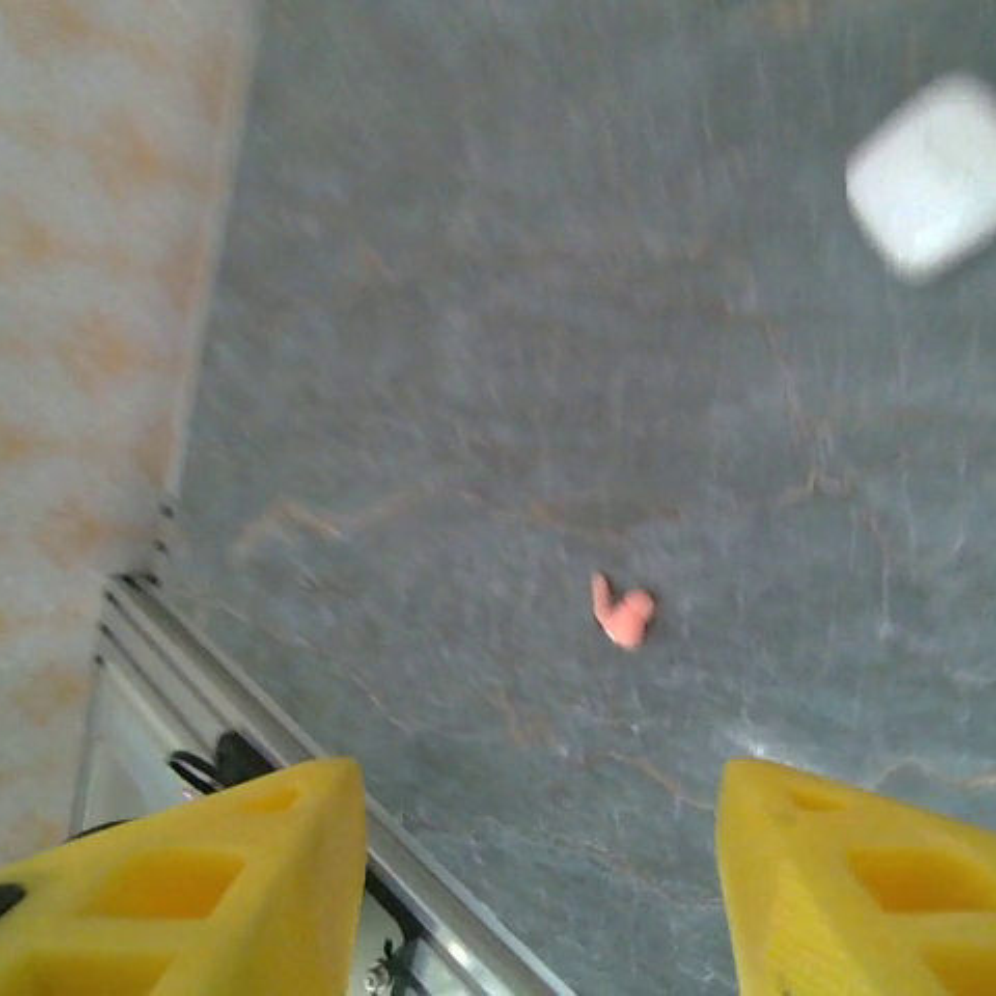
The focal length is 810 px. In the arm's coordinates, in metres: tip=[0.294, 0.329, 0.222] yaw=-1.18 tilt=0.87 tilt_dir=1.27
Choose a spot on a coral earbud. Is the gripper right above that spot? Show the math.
Coral earbud: pixel (625, 611)
Spot straight below the gripper: (990, 635)
Offset right in the image ≈ -0.124 m
Offset up in the image ≈ 0.000 m
Image right, in the arm's axes = (cos(yaw), sin(yaw)) = (cos(-1.18), sin(-1.18)) = (0.381, -0.925)
Image up, in the arm's axes = (-sin(yaw), cos(yaw)) = (0.925, 0.381)
Move = offset right × image right + offset up × image up = -0.124 × (0.381, -0.925) + 0.000 × (0.925, 0.381) = (-0.047, 0.115) m
Target = tip + move = (0.294, 0.329) + (-0.047, 0.115) = (0.247, 0.444) m
Length of the move = √((-0.047)² + 0.115²) = 0.124 m
Lined up (within 0.02 m)? 0.124 ≥ 0.02, so no
